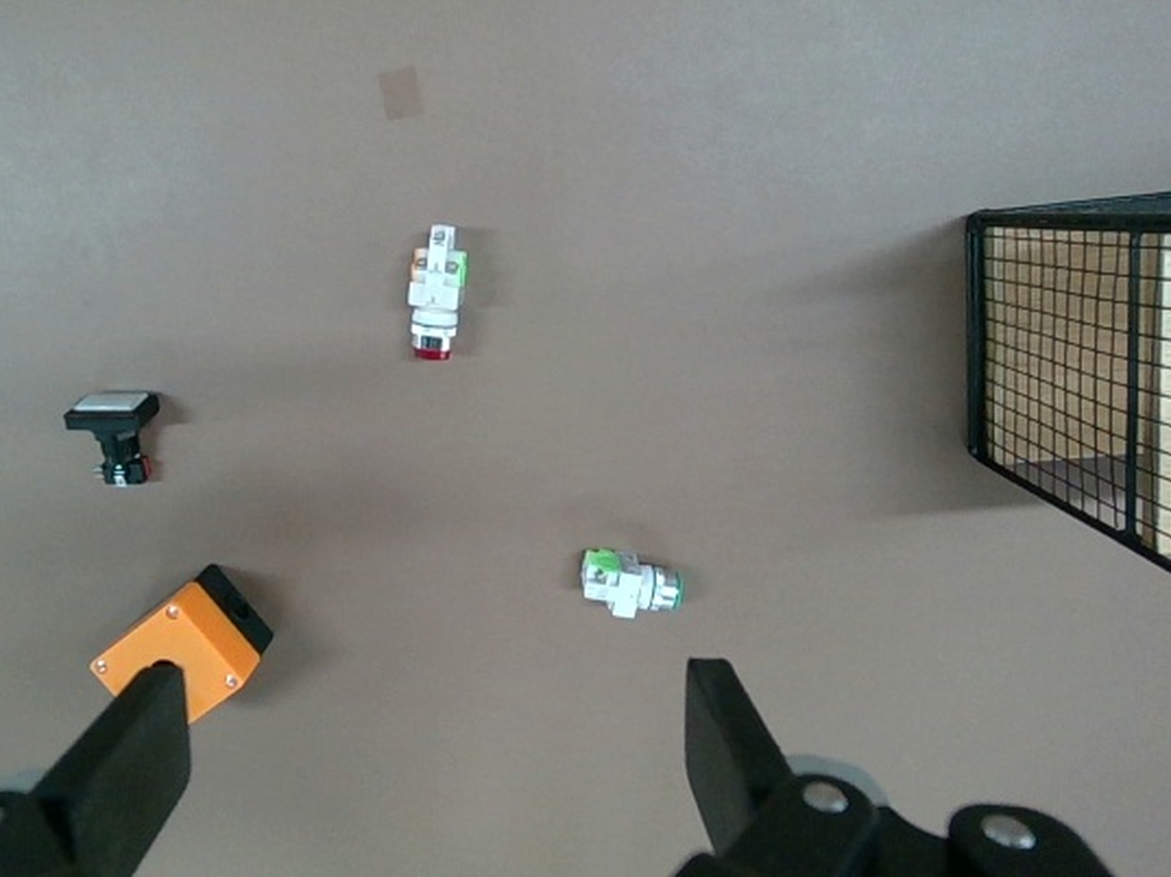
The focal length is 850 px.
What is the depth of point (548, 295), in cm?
54.7
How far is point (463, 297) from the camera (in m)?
0.552
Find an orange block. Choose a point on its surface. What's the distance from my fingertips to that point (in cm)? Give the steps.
Where the fingertips would meet: pixel (442, 682), depth ≈ 16.4 cm
Orange block: pixel (184, 640), depth ≈ 53.1 cm
Forward = object depth − fingertip depth = 53.1 − 16.4 = 36.7 cm
Right of the fingertips ≈ -18.6 cm
Down from the fingertips ≈ 11.3 cm
Total distance = √(forward² + right² + down²) = √(36.7² + (-18.6)² + 11.3²) = 42.7 cm
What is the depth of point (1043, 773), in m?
0.585
